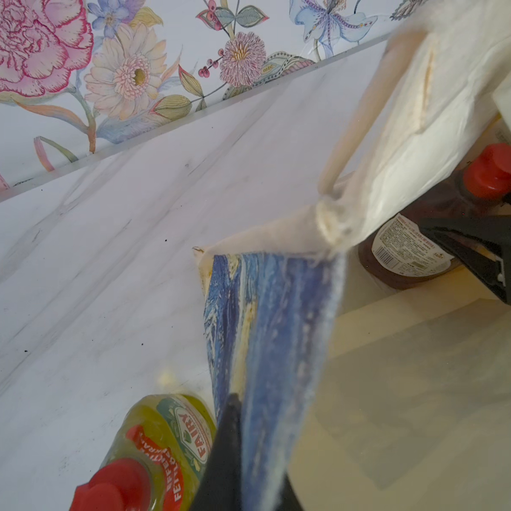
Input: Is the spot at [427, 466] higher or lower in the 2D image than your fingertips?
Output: In the 2D image, the spot at [427, 466] appears lower than the fingertips.
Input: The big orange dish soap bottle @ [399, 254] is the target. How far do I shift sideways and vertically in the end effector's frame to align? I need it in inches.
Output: Go 6.1in right and 1.9in down.
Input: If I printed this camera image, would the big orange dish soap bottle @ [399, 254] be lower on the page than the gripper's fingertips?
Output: No.
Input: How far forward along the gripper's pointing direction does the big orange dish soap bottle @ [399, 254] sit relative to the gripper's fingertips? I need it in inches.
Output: Roughly 7.7in ahead of the tips.
